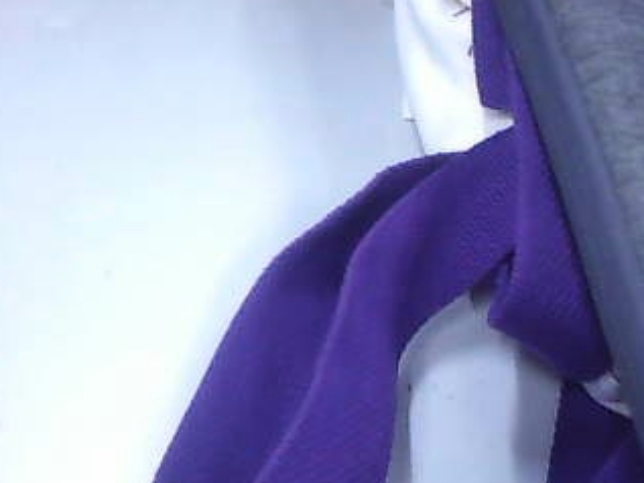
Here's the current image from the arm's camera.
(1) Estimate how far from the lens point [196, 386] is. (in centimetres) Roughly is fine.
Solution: 26 centimetres
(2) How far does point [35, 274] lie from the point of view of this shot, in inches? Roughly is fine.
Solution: 12 inches
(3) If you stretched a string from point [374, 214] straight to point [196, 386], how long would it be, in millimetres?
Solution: 73 millimetres
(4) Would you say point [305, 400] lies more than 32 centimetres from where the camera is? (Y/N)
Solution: N
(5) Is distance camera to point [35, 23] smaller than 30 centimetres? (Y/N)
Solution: N
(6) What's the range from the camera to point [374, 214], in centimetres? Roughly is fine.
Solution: 28 centimetres
